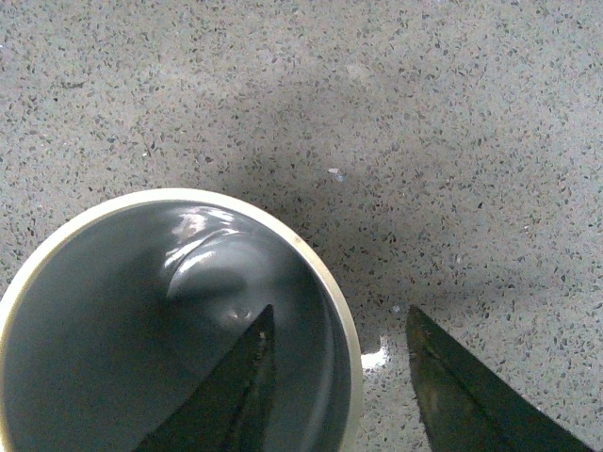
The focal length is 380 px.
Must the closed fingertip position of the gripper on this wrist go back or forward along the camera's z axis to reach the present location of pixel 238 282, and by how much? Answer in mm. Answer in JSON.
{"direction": "forward", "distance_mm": 66}

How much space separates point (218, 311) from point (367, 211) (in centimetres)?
8.2

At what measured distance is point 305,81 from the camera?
0.592 ft

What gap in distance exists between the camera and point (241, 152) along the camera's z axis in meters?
0.177

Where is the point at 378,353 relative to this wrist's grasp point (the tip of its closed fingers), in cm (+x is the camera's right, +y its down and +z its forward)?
(2.7, 3.4, 7.2)

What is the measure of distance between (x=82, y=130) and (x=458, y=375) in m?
0.187

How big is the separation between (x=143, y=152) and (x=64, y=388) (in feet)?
0.375

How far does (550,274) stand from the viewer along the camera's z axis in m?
0.176

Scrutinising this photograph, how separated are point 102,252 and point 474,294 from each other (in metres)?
0.156

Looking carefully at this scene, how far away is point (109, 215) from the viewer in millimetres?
81

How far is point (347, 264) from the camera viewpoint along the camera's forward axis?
0.175 meters

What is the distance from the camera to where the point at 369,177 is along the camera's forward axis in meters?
0.178

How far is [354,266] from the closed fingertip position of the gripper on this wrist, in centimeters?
7.6

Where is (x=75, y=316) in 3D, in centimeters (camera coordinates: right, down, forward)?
(-6.0, 2.3, 9.8)

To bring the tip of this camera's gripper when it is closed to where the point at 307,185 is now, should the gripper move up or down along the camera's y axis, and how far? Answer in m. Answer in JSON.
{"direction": "up", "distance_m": 0.043}

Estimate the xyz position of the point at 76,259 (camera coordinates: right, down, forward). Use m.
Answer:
(-0.053, 0.007, 0.087)

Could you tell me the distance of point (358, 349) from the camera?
0.079 m

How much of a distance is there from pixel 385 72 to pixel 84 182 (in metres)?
0.153

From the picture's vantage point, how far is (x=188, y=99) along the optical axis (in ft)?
0.587

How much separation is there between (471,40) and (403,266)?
0.117m

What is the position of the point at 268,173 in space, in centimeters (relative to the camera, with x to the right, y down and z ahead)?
(-1.6, -2.7, 17.7)

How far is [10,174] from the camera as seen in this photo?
0.575 ft
